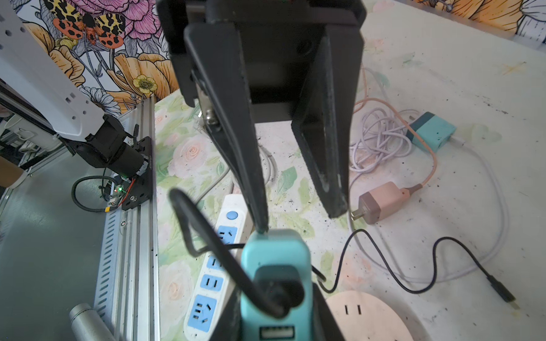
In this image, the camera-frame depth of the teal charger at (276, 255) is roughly 0.074 meters.
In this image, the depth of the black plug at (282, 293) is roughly 0.066 meters.
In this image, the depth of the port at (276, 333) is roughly 0.069 meters.
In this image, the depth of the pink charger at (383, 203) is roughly 0.247 meters.
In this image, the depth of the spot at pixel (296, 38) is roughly 0.099 meters.
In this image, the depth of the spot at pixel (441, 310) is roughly 0.211 meters.
